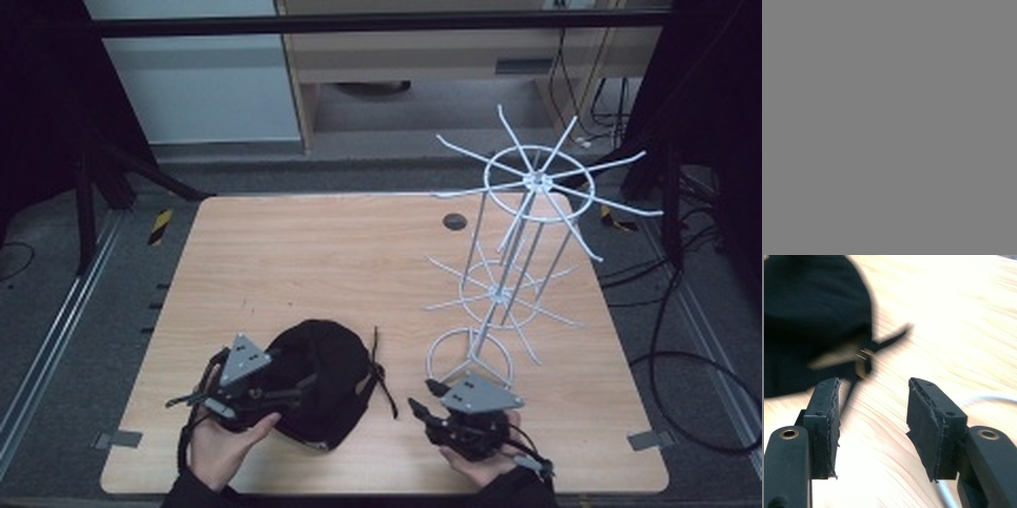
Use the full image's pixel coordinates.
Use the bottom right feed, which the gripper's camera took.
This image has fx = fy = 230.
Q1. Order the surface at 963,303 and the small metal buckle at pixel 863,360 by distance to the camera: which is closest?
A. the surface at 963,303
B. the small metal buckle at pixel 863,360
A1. B

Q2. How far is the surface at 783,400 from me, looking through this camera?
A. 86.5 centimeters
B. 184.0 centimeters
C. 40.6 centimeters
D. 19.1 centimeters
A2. D

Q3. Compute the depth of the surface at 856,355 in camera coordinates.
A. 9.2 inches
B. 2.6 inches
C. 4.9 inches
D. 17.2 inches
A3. A

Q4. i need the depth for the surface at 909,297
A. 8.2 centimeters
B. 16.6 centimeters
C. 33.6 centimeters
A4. C

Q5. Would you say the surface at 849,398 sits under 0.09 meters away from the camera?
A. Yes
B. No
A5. B

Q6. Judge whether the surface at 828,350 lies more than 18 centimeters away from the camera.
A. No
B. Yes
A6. B

